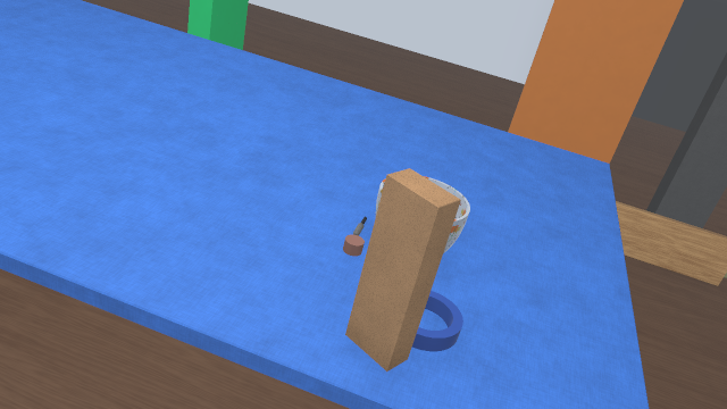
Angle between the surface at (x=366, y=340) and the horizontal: 90 deg
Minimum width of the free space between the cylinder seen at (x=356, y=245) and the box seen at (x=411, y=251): 0.16 metres
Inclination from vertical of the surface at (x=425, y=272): 0 deg
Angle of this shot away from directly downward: 61 deg
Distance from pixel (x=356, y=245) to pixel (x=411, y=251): 0.28 metres
